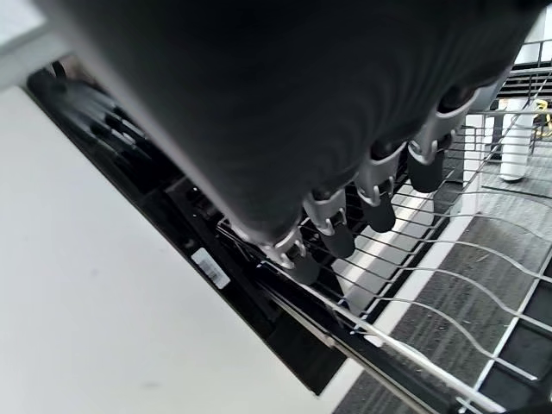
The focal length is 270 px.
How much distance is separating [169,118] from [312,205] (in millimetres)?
98

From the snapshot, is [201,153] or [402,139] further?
[402,139]

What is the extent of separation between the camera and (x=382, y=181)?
14.7cm

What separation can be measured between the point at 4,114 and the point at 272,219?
12.19 inches

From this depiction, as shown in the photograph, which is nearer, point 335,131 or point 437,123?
point 335,131

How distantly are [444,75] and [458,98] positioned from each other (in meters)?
0.04

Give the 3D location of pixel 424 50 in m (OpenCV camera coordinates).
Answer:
(0.038, -0.045, 0.071)

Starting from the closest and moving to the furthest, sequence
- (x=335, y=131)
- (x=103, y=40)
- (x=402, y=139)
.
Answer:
1. (x=103, y=40)
2. (x=335, y=131)
3. (x=402, y=139)

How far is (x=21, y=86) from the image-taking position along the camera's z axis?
0.24m

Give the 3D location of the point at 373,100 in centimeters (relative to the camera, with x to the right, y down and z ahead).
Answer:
(2.4, -3.3, 7.2)

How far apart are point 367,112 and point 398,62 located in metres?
0.01

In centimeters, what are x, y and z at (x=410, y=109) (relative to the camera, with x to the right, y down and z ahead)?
(4.2, -3.6, 8.8)

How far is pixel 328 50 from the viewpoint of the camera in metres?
0.06

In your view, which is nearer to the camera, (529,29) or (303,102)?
(303,102)

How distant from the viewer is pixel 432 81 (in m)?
0.08

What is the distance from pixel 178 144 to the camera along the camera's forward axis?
0.06 m

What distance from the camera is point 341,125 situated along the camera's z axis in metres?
0.07

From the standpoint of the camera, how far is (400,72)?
0.234 ft

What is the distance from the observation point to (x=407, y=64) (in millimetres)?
71

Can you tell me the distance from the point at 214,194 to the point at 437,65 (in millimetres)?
74

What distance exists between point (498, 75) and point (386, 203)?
8.4cm

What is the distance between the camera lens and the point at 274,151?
0.06 m

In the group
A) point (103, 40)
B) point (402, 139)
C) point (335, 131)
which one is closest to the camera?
point (103, 40)
